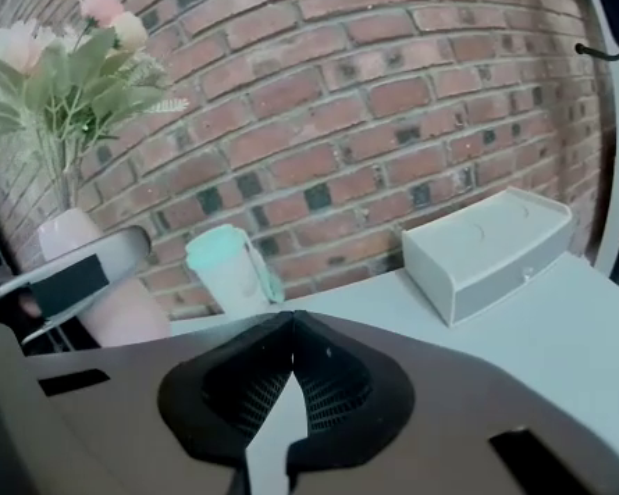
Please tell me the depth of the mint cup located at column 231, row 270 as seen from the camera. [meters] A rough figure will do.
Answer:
0.28
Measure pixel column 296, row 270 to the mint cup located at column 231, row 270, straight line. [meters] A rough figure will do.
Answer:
0.15
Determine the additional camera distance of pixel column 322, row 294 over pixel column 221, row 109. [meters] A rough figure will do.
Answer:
0.14
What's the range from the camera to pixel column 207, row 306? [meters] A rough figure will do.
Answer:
0.45
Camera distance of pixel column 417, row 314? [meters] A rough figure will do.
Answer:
0.29
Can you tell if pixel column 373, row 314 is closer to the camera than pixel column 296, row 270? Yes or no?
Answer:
Yes
